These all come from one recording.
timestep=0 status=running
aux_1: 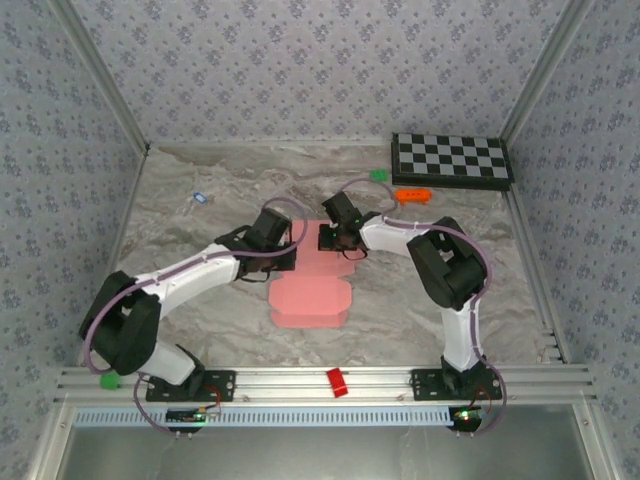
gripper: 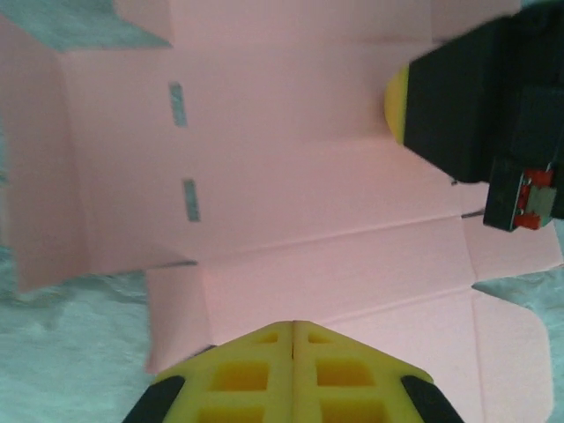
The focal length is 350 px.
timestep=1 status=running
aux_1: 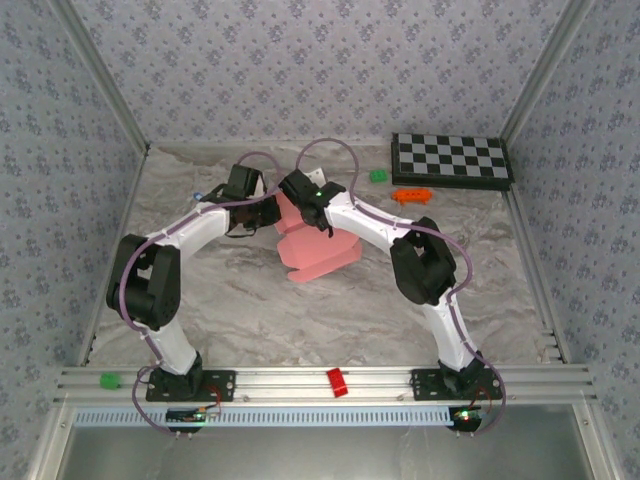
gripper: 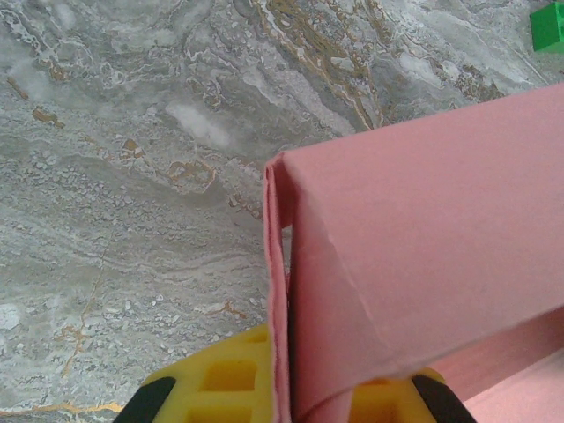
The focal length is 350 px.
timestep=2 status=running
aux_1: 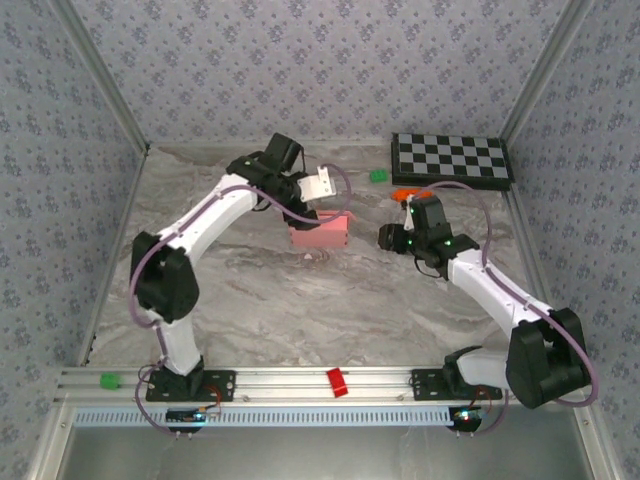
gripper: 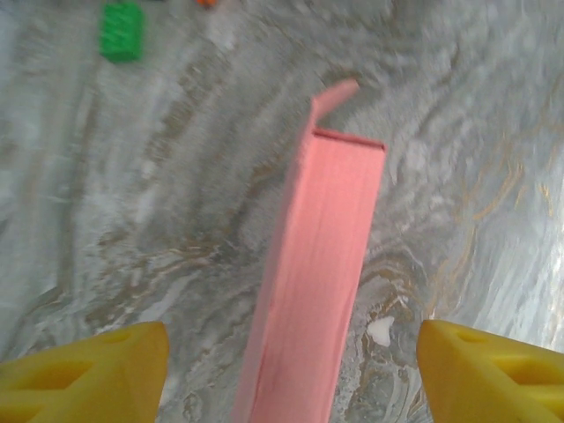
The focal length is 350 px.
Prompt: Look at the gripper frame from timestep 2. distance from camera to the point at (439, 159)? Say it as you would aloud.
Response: twenty-six centimetres

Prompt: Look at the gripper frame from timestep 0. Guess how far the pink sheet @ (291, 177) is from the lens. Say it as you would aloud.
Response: seventeen centimetres

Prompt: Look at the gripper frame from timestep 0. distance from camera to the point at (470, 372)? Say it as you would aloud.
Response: twenty centimetres

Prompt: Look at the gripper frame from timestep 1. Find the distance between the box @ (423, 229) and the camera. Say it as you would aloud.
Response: seven centimetres

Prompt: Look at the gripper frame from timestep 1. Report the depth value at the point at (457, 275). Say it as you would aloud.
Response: seven centimetres

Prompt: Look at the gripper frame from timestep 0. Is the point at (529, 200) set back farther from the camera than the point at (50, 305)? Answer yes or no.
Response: no

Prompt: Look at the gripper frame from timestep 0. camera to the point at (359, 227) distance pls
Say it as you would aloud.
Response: eighteen centimetres

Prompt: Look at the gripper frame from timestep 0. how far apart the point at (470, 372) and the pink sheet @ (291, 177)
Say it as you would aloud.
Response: fifteen centimetres

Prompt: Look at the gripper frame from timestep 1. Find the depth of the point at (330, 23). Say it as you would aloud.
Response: twenty centimetres

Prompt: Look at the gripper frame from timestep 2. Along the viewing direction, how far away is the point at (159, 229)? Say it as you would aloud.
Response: thirty centimetres

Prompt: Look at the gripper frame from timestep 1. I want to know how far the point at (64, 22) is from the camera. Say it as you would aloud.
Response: fifteen centimetres

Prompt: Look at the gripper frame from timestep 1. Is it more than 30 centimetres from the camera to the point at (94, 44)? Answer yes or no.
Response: no

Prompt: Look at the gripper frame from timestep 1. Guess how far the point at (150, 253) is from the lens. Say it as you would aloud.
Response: sixteen centimetres

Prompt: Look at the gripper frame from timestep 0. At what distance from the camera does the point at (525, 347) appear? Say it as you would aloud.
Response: twenty-one centimetres

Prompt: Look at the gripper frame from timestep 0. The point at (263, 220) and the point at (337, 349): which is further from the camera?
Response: the point at (263, 220)

